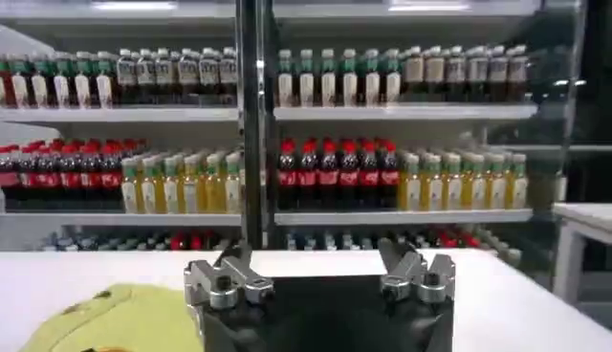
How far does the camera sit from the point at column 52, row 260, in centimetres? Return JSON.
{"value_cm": 53.8}
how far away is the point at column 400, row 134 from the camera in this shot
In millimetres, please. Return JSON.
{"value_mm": 1373}
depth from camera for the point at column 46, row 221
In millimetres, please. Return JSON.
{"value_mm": 1072}
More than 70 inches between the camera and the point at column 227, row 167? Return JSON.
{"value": false}
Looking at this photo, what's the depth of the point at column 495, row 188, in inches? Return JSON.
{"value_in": 42.5}
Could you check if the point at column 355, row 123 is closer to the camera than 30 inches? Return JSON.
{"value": false}
